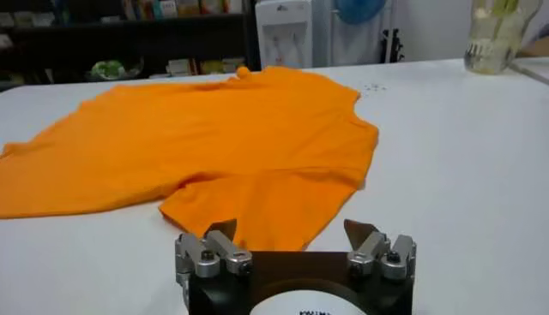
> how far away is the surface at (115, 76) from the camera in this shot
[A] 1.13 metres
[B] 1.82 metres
B
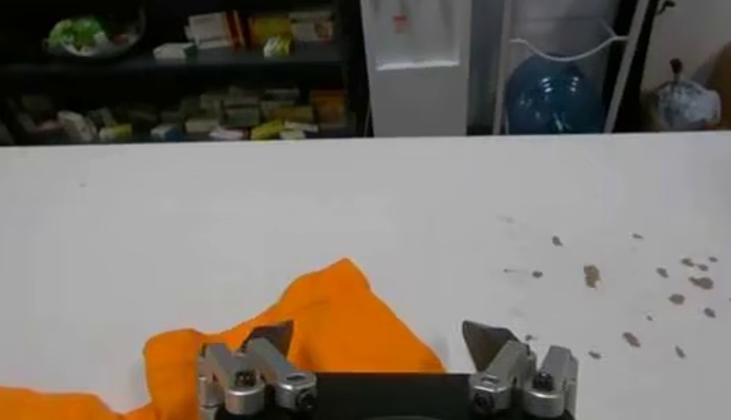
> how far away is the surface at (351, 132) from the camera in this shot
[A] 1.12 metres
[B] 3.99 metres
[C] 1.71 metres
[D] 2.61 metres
C
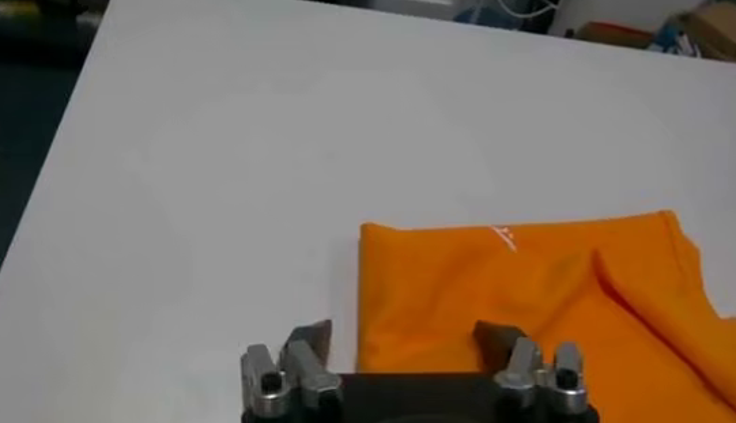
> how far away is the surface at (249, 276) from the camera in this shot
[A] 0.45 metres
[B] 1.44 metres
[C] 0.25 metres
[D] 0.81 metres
C
